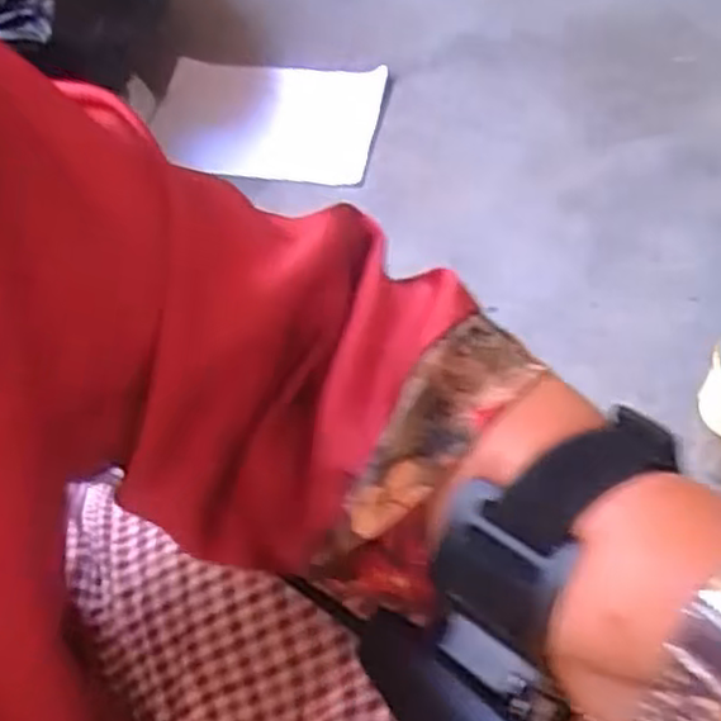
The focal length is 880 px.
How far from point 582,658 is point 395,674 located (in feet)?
0.225

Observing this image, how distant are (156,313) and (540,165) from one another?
2.816ft

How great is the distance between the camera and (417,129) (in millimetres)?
1061

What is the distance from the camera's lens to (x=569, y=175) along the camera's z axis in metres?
1.014

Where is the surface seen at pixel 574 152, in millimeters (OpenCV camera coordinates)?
(255, -247, 1031)

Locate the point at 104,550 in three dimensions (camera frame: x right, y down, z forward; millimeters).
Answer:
(-107, 79, 376)

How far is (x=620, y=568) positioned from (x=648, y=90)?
1031mm

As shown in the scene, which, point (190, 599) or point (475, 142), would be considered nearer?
point (190, 599)

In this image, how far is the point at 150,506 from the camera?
290mm

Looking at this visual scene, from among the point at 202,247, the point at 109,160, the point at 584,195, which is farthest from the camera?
the point at 584,195

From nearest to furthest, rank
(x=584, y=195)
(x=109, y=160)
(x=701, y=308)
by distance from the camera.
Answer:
(x=109, y=160)
(x=701, y=308)
(x=584, y=195)

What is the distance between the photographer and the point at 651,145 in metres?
1.045

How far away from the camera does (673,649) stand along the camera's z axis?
0.180 meters

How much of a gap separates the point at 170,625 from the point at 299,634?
0.057m

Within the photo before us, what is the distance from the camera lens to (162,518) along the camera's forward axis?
0.291 meters

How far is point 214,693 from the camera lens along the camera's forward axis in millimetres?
339

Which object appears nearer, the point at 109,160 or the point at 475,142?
the point at 109,160

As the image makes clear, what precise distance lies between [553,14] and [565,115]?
0.208 metres

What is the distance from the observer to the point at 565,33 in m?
1.134

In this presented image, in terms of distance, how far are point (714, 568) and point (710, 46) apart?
109.1 cm

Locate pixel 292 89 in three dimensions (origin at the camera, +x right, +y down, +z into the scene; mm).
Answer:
(-92, -368, 1181)

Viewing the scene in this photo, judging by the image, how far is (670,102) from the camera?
1082 mm

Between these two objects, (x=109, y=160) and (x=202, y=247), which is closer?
(x=109, y=160)
